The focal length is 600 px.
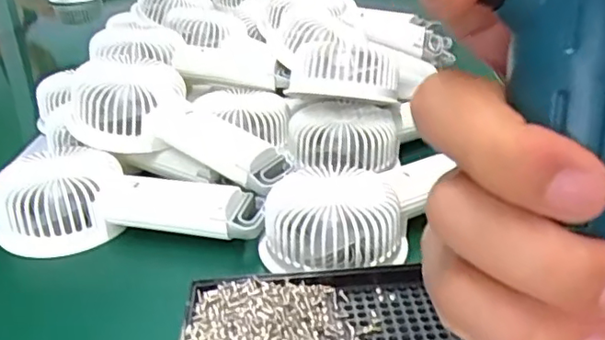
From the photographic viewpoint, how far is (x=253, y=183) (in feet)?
1.270

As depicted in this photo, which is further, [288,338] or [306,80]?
[306,80]

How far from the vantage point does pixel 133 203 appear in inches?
14.80

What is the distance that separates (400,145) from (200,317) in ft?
0.788

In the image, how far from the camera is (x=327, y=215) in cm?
33.9

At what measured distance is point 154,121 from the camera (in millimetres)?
409

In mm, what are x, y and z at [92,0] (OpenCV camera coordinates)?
(-353, -285, 1005)

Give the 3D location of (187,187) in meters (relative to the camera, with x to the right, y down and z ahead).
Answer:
(-0.075, 0.011, 0.388)

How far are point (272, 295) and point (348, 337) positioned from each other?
4.4 cm

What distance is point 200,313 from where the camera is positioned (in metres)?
0.292

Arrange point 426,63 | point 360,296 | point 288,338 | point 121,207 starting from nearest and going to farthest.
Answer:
point 288,338
point 360,296
point 121,207
point 426,63

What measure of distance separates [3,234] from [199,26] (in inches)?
10.50

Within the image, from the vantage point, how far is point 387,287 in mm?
317

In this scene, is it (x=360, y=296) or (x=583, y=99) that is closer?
(x=583, y=99)

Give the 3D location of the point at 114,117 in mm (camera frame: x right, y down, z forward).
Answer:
(-130, -37, 414)

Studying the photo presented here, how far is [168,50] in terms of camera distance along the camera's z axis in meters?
0.486

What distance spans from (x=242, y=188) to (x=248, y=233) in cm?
3.8

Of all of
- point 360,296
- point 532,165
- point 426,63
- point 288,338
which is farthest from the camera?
point 426,63

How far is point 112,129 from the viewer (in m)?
0.415

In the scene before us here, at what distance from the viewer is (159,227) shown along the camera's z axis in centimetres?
37.6

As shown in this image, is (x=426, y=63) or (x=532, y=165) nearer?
(x=532, y=165)

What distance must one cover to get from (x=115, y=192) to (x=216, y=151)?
0.231 ft

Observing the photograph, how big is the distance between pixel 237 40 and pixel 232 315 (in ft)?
1.059
